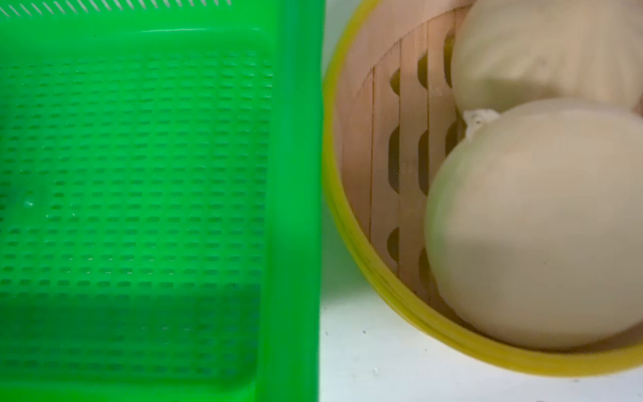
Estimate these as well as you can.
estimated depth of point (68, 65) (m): 0.237
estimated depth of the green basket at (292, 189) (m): 0.091
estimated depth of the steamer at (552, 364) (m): 0.098
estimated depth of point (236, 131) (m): 0.207
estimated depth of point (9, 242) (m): 0.215
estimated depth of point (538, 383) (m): 0.148
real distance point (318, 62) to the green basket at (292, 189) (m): 0.035
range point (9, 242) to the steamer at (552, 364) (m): 0.278
